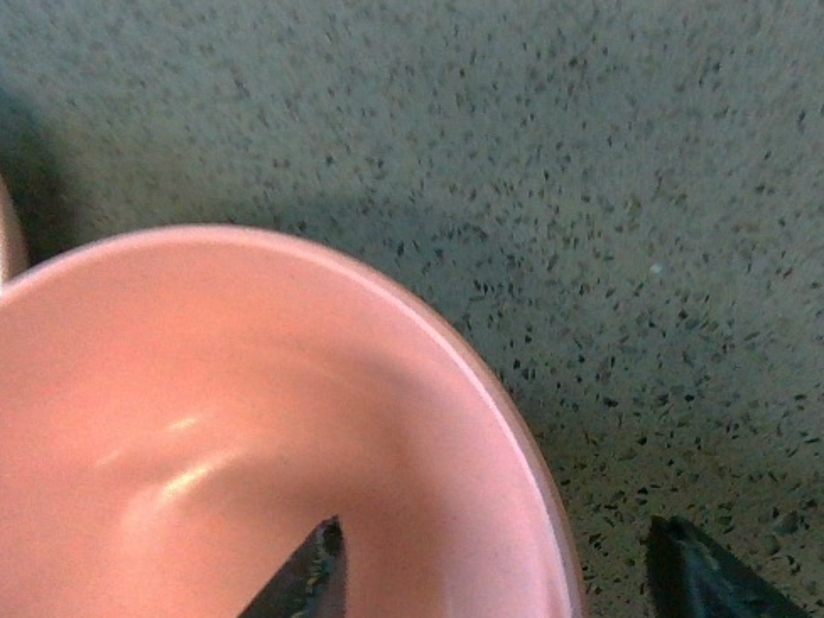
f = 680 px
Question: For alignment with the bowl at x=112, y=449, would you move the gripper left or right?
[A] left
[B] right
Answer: A

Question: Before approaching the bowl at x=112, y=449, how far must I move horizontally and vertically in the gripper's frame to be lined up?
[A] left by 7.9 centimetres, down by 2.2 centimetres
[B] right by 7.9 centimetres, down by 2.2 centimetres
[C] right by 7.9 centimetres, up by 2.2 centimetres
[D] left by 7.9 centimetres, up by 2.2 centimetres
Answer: A

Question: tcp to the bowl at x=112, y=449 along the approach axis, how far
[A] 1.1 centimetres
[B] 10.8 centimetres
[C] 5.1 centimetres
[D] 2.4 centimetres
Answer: C

